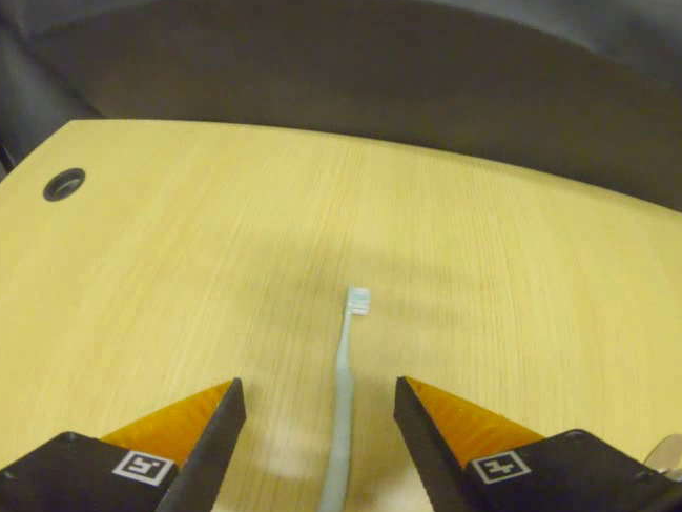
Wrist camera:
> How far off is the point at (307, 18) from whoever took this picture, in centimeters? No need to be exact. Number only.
23
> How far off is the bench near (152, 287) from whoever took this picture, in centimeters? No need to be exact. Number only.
22
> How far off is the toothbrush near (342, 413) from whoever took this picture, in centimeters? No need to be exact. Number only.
17
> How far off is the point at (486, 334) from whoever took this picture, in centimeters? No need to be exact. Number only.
21
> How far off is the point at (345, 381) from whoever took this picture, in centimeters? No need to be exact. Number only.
18
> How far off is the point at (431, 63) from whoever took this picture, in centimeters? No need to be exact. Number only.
26
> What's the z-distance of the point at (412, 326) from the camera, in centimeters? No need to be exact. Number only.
21
